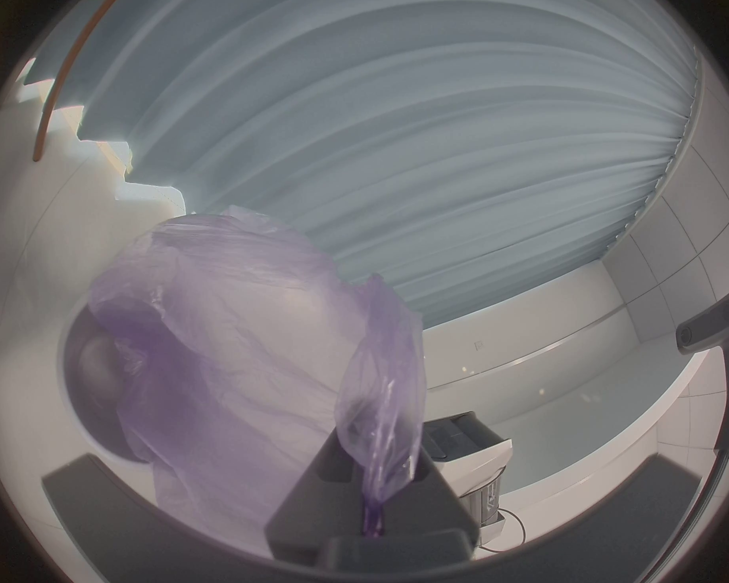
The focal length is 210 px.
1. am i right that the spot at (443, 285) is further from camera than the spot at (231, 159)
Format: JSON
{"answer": true}
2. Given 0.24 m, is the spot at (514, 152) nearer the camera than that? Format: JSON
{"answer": false}
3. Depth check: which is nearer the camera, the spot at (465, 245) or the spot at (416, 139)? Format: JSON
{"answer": "spot at (416, 139)"}
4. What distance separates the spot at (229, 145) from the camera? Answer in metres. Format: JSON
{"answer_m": 0.386}
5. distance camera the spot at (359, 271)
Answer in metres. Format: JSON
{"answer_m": 0.943}
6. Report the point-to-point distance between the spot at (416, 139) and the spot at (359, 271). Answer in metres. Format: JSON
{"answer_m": 0.593}
